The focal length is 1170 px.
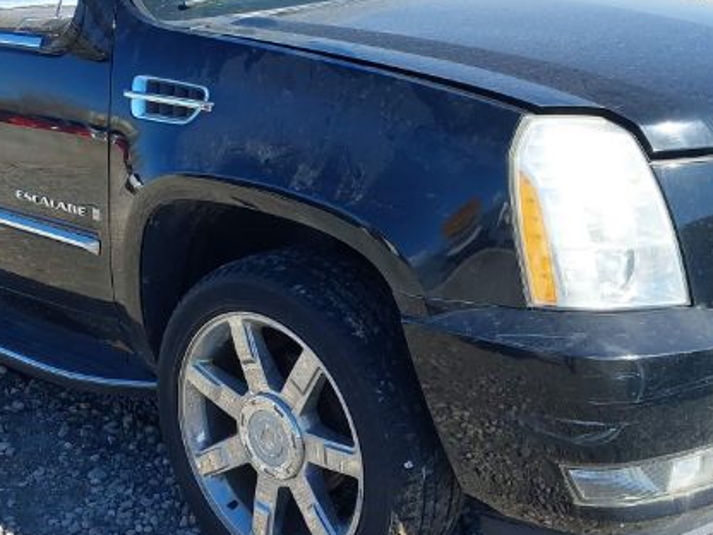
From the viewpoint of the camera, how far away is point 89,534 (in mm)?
3346

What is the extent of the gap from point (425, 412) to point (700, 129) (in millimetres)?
839

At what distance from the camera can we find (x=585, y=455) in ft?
7.89

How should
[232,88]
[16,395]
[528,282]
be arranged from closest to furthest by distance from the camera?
[528,282]
[232,88]
[16,395]

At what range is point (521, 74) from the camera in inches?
100.0

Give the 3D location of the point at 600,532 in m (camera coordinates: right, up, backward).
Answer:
(0.51, -0.56, -2.53)

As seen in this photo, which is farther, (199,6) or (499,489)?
(199,6)

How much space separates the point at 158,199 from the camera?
9.81 ft

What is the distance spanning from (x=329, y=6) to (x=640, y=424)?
58.9 inches

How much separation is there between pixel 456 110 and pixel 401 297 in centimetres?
41

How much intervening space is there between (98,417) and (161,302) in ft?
3.35

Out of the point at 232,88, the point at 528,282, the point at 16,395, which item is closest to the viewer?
the point at 528,282

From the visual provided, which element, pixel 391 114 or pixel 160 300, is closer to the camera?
pixel 391 114

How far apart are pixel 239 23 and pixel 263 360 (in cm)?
89

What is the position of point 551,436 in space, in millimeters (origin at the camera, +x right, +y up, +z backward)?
(391, -340, -2406)

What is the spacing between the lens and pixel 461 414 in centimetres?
250

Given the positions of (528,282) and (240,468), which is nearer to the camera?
(528,282)

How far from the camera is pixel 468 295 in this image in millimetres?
2423

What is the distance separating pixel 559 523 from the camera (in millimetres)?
2545

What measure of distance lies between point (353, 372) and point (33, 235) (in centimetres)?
130

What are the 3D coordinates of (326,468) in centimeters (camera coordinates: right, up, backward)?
(-7, -48, -280)

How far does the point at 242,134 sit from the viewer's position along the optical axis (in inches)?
109

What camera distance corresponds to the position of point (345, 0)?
332 centimetres
